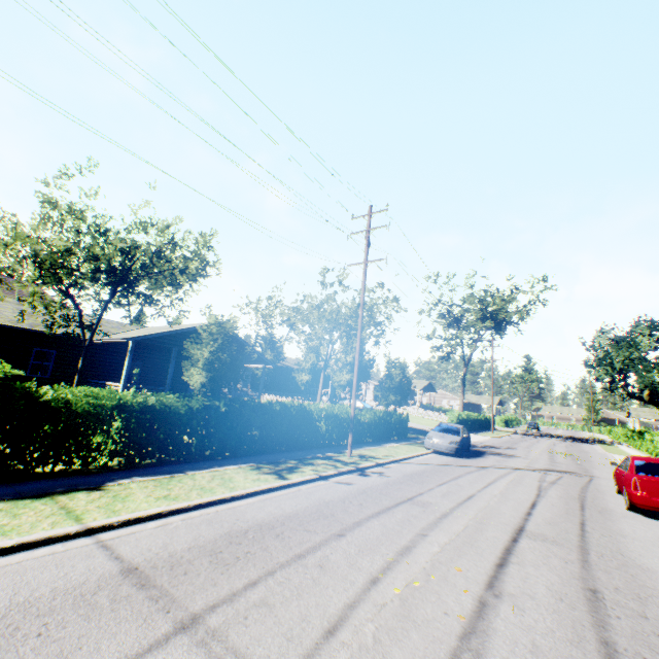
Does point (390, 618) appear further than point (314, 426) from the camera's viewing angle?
No

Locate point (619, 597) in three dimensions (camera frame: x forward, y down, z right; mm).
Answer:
(5004, 4073, 4402)

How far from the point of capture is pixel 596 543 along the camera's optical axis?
7.27 meters

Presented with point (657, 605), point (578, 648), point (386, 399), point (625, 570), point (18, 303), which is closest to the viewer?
point (578, 648)

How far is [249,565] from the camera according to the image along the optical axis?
4875 mm

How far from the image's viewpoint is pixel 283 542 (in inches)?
227

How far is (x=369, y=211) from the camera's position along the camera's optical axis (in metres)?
16.4

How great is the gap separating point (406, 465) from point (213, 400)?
27.6ft

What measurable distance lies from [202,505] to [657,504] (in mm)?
12431

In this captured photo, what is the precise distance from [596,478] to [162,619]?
19.5m

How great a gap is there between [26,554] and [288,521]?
408 cm

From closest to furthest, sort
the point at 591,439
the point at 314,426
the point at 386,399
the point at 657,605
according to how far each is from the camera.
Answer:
the point at 657,605 < the point at 314,426 < the point at 386,399 < the point at 591,439

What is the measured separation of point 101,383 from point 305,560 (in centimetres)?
2160

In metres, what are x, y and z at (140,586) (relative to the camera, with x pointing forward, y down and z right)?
(4.14, 3.23, -2.37)

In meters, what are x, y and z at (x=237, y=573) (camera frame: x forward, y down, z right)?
(4.65, 3.44, -1.30)

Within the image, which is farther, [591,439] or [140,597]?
[591,439]

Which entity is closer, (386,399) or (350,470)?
(350,470)

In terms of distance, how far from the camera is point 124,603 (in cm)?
379

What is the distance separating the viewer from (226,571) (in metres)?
4.65

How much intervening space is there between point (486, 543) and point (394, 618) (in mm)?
3561

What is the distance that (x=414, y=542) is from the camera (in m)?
6.29

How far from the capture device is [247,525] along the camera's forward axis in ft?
20.7

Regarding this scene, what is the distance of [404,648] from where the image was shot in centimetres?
353
